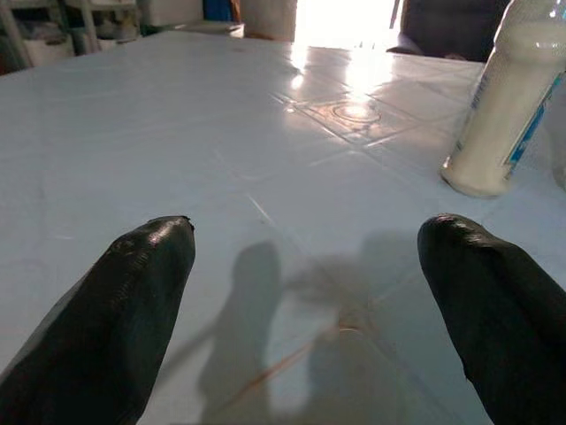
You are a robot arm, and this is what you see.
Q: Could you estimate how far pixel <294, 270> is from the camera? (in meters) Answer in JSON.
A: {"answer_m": 0.174}
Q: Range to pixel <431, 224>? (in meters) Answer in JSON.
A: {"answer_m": 0.099}
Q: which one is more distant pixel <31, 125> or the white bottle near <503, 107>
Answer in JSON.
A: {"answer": "pixel <31, 125>"}
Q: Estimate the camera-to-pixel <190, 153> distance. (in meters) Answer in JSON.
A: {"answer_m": 0.270}
